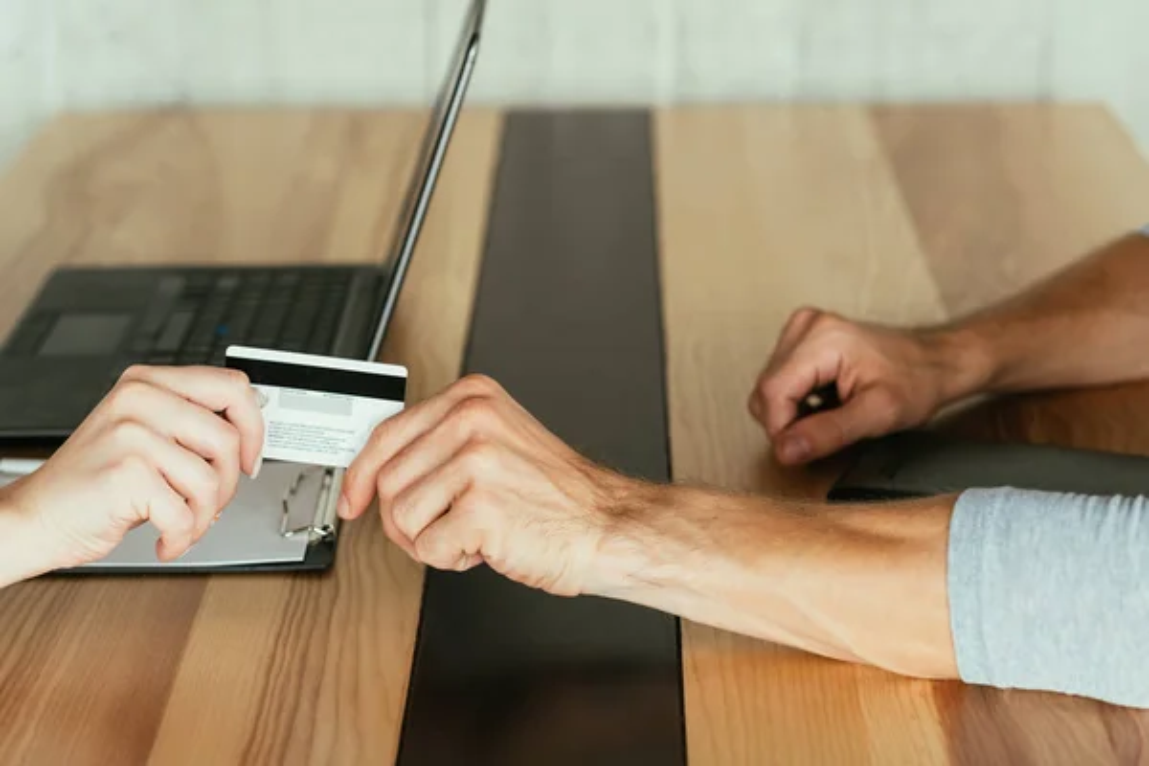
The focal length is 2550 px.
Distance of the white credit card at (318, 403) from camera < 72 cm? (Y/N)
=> N
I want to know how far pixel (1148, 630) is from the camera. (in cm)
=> 115.9 cm
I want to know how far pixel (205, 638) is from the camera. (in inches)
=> 48.6 in
